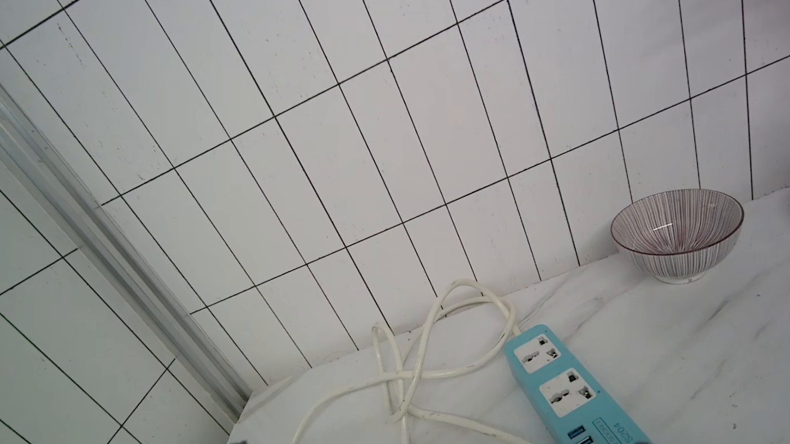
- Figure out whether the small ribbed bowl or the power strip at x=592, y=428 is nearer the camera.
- the power strip
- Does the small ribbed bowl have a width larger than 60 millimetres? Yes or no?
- yes
